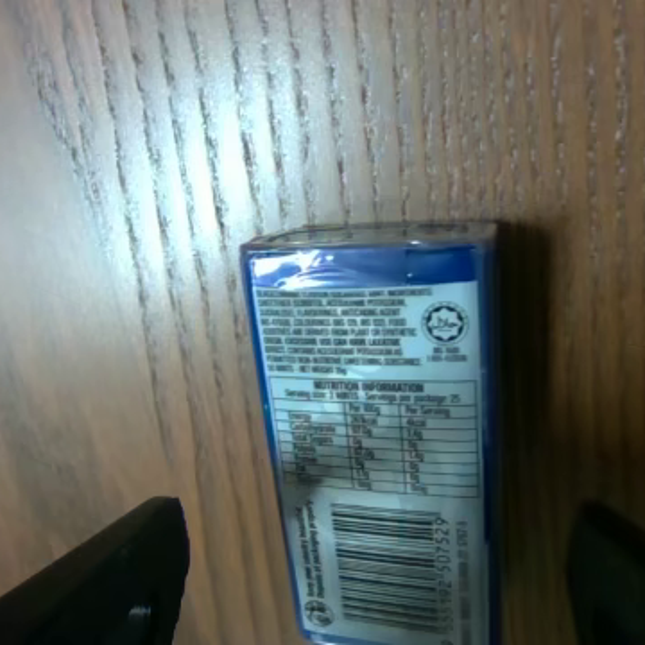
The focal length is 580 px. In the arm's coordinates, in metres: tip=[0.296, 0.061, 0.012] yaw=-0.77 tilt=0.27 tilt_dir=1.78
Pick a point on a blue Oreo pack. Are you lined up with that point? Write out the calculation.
Blue Oreo pack: at (369, 294)
Spot straight below the gripper: (367, 527)
Error right in the image ≈ 0.001 m
Error up in the image ≈ 0.040 m
Image right, in the arm's axes = (cos(yaw), sin(yaw)) = (cos(-0.77), sin(-0.77)) = (0.718, -0.696)
Image up, in the arm's axes = (-sin(yaw), cos(yaw)) = (0.696, 0.718)
Move = error right × image right + error up × image up = 0.001 × (0.718, -0.696) + 0.040 × (0.696, 0.718) = (0.029, 0.028) m
Target = tip + move = (0.296, 0.061) + (0.029, 0.028) = (0.325, 0.089) m
Length of the move = √(0.029² + 0.028²) = 0.040 m
Lined up (within 0.02 m)? 0.040 ≥ 0.02, so no
